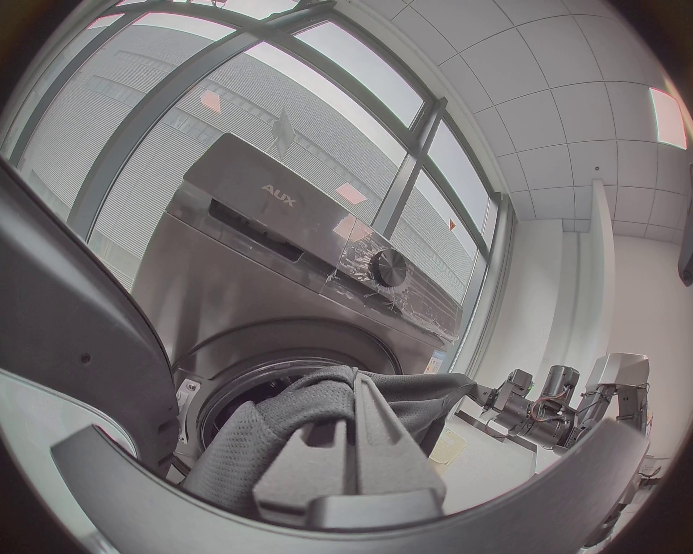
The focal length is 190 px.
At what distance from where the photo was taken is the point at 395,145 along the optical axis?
4.111ft

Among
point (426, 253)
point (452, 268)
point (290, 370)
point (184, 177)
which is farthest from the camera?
point (452, 268)

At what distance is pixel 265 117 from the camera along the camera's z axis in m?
0.81

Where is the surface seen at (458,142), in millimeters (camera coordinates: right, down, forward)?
(1224, -1462, 1580)

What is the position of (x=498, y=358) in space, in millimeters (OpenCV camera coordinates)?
(1814, 983, 1742)

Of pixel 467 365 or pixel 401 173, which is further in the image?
pixel 467 365

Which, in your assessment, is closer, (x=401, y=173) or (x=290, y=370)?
(x=290, y=370)

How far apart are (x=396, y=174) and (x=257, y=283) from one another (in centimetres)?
143.0

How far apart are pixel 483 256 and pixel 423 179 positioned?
1299 mm

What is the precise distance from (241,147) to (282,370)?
29.2 centimetres

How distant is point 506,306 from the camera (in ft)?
6.29

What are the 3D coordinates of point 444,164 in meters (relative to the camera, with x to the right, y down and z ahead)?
(0.923, -1.061, 1.483)

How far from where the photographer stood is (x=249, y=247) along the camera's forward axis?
0.654 ft

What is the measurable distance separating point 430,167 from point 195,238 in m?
1.73

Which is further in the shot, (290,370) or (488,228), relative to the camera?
(488,228)

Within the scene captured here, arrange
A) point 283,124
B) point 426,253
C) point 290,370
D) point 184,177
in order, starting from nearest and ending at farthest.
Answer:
point 184,177, point 290,370, point 283,124, point 426,253

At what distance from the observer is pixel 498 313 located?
75.41 inches

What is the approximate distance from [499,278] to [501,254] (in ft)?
0.95

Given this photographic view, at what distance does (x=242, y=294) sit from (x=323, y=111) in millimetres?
1336

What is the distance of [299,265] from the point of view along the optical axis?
22.6 cm

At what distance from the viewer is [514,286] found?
191.6cm

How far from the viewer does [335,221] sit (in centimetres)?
24.3

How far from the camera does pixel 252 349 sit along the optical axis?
0.22 meters
